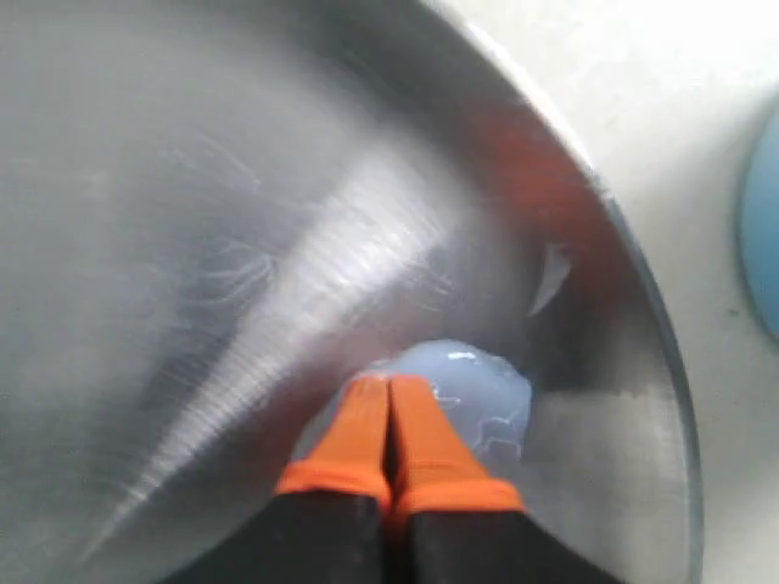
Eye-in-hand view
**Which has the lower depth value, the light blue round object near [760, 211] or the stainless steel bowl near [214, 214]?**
the stainless steel bowl

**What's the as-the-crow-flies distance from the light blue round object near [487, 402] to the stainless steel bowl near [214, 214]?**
Looks like 7 cm.

